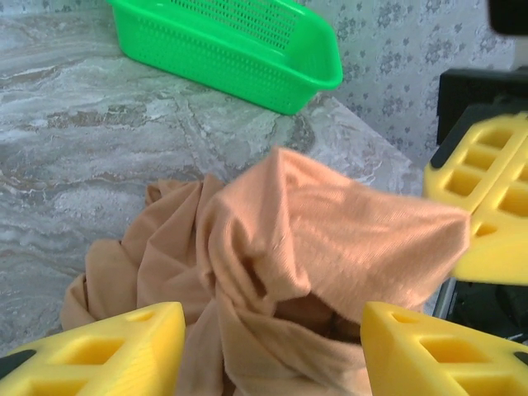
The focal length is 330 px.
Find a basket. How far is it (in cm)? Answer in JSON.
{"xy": [279, 49], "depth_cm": 67.0}
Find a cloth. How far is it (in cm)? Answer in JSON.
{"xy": [274, 259], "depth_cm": 8.5}
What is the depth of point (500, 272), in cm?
11.1
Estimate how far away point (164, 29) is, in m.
0.428
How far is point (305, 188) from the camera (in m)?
0.101
